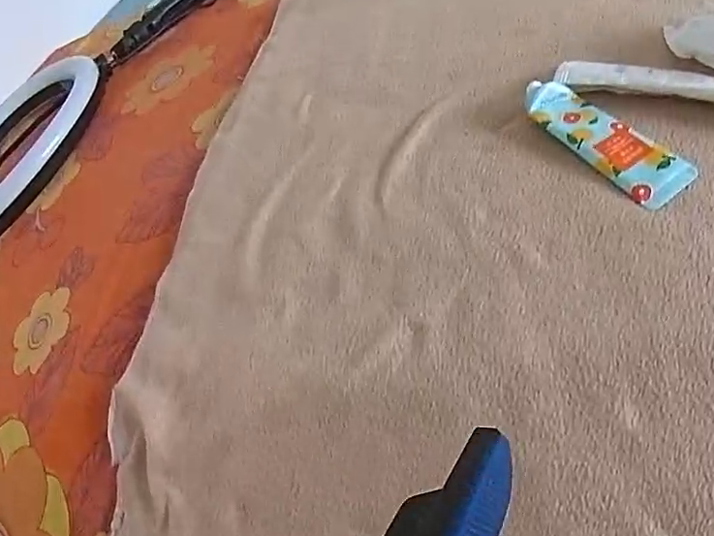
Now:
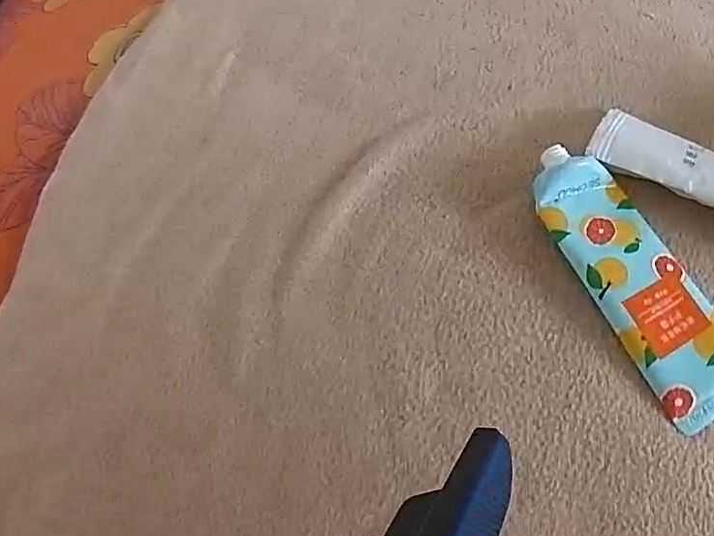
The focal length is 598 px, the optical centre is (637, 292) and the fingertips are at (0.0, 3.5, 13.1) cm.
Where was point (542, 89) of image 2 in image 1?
[520, 64]
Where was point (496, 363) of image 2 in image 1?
[521, 196]
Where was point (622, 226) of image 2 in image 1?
[585, 113]
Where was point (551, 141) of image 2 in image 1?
[531, 81]
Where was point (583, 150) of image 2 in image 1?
[551, 79]
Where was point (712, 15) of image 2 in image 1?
out of view
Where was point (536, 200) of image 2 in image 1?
[528, 110]
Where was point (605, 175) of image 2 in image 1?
[568, 91]
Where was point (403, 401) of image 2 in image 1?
[467, 226]
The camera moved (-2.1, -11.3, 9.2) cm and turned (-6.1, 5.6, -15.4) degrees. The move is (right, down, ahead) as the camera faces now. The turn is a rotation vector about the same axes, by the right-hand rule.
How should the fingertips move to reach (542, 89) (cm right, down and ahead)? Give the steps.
In image 1: (520, 64)
Lens distortion: too large to triangulate
Estimated depth: about 23.2 cm
Right of the camera: about -3.9 cm
Down from the camera: about -8.3 cm
From the fingertips = (right, down, depth) - fingertips = (-3.9, -8.3, 23.2) - (0.0, 3.5, 13.1) = (-3.9, -11.8, 10.1) cm
If I closed now, would that point be between the fingertips? no
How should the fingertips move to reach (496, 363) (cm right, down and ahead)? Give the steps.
In image 1: (521, 196)
Lens distortion: small
Without the rotation = (521, 196) rotated by (6.1, -5.6, 15.4) degrees = (496, 90)
Parallax in y = 90 - 363 = -273 px
Pixels from centre = 90 - 292 = -202 px
Depth = (focal length * move down - pixels from centre * move ahead) / parallax = (598 * (-11.3) - (-202) * 9.2) / (-273) = (-6757.4 - (-1858.4)) / (-273) = -4899 / (-273) = 17.9 cm
Right of the camera = (x - centre x) * depth / focal length = (496 - 637) * 17.9 / 598 = -4.2 cm
Down from the camera = (y - centre y) * depth / focal length = (363 - 292) * 17.9 / 598 = 2.1 cm
From the fingertips = (right, down, depth) - fingertips = (-4.2, 2.1, 17.9) - (0.0, 3.5, 13.1) = (-4.2, -1.4, 4.8) cm
If I closed now, would that point be between the fingertips? no
